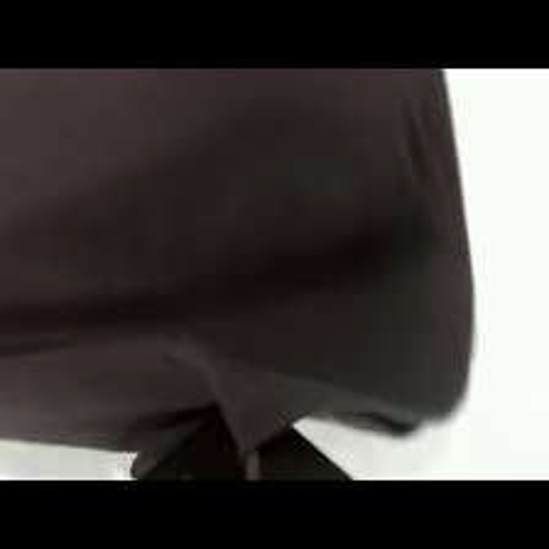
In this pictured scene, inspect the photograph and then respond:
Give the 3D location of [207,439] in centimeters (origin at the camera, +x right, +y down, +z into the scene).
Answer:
(-0.9, 3.7, 15.5)

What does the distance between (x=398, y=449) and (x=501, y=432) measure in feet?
0.161

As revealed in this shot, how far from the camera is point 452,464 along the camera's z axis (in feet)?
0.858

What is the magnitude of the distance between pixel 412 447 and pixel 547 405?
0.209 ft

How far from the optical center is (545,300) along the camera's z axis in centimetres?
22.1

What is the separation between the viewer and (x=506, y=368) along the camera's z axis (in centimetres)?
23.6

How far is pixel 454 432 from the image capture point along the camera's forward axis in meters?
0.256

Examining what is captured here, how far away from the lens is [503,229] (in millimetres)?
221

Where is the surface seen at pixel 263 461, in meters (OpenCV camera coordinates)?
(0.007, 0.041, 0.146)

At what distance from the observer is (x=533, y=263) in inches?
8.63

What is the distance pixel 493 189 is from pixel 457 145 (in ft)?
0.073

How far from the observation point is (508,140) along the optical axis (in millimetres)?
209

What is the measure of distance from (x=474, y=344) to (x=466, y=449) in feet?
0.169

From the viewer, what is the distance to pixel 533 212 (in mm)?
213

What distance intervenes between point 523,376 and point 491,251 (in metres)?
0.054

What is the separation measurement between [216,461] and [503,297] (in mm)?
149

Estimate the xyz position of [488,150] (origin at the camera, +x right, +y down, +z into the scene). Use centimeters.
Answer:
(9.5, -5.9, 21.4)

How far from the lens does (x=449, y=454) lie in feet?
0.856
